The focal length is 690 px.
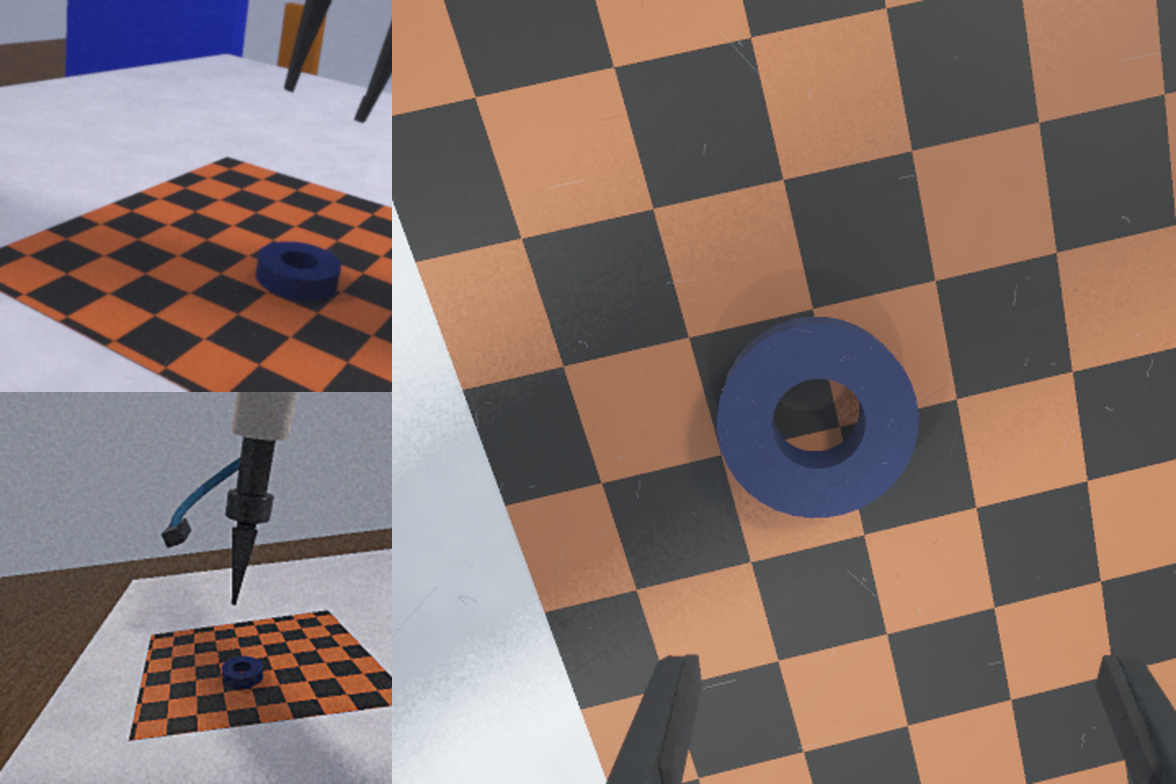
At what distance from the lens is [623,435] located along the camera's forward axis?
0.839 ft

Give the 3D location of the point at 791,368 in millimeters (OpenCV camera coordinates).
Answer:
(3, -8, 231)

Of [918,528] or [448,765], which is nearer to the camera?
[918,528]

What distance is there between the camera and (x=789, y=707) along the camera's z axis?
28.4 centimetres

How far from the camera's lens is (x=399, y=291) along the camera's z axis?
244 mm

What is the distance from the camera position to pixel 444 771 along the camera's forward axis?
28.9cm

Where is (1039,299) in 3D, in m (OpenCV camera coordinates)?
(0.093, -0.034, 0.246)

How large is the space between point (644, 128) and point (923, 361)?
4.88 inches

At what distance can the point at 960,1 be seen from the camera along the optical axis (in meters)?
0.222

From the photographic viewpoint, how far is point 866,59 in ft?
0.743

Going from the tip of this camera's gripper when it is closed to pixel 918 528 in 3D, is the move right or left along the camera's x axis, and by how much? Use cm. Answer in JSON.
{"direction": "right", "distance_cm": 3.4}

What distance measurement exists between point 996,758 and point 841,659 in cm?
8.6

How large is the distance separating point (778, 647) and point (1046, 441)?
0.133 metres

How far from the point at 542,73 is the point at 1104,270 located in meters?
0.201

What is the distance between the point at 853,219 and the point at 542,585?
17.8 centimetres

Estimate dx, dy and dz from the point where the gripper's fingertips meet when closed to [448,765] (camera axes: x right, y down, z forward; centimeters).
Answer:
(-15.2, 10.5, 17.8)

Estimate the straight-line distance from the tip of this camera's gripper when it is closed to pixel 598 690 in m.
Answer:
0.206

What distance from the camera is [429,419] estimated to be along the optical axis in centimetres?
25.4

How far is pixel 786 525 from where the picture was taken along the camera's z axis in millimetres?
265

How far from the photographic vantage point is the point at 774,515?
26.4cm

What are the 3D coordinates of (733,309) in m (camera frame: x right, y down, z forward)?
(-0.018, -0.029, 0.245)

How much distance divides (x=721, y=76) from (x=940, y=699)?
0.253m
